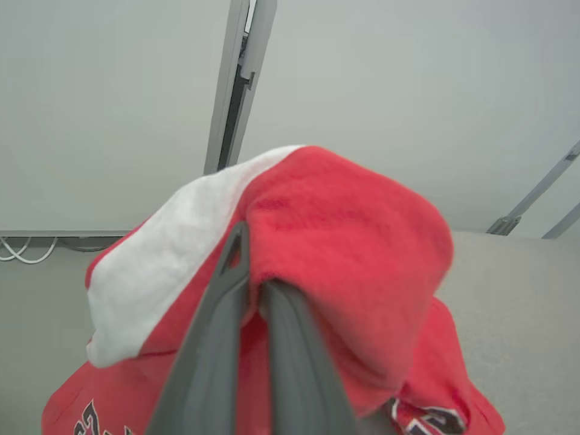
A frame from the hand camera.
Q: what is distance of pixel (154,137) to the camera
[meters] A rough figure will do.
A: 0.56 meters
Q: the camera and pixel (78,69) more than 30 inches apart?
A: no
